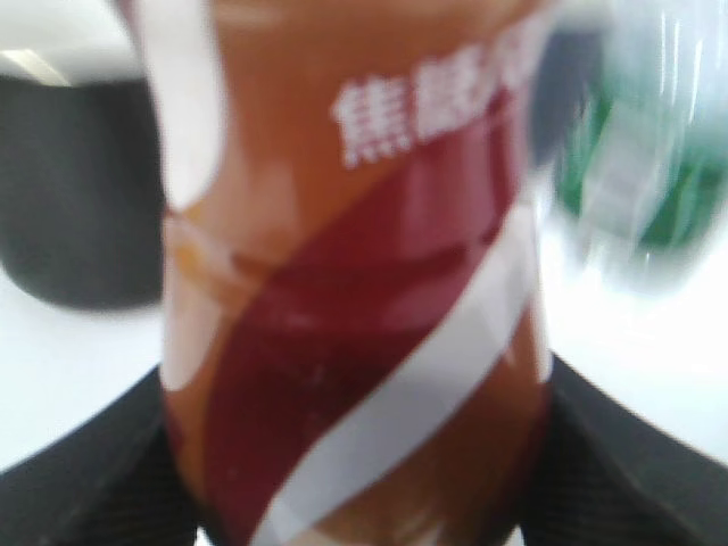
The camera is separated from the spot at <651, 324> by 16.3 centimetres.
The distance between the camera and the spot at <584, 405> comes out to 8.4 centimetres.
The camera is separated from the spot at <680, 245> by 18.3 centimetres.
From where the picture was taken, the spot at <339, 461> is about 6.8 centimetres away.
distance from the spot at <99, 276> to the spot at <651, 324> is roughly 16.2 centimetres
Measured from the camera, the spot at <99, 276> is 16.6 centimetres away.
